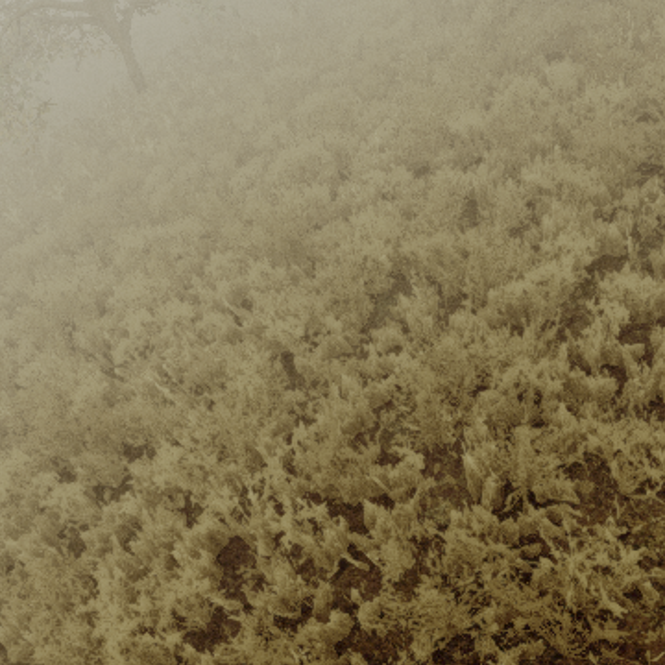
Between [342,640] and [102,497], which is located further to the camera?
[102,497]

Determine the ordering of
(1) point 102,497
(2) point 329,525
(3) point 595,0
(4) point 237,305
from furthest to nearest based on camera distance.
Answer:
(3) point 595,0, (4) point 237,305, (1) point 102,497, (2) point 329,525

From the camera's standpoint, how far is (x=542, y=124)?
270 inches

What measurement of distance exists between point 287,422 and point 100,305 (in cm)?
433

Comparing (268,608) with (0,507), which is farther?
(0,507)

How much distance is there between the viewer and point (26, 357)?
737 centimetres

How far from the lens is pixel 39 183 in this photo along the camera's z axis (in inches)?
497

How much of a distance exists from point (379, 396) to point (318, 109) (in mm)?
5230

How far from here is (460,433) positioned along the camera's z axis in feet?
14.3

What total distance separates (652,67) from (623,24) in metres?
1.71

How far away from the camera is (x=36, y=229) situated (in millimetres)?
11642

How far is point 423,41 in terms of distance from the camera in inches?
405

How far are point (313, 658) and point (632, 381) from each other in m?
2.94

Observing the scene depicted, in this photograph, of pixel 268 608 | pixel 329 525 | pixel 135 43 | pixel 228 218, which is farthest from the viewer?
pixel 135 43

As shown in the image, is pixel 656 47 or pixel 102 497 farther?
pixel 656 47

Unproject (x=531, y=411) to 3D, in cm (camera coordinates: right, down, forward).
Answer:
(148, 61, 440)

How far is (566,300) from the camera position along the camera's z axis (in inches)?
210

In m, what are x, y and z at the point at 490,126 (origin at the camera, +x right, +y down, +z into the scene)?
(1.90, -2.41, 7.56)

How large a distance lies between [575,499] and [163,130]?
10291 millimetres

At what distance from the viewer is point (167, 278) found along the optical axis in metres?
7.23

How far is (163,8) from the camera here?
2142cm

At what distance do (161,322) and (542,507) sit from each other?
184 inches

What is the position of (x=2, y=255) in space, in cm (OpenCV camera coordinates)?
(-590, -130, 1074)
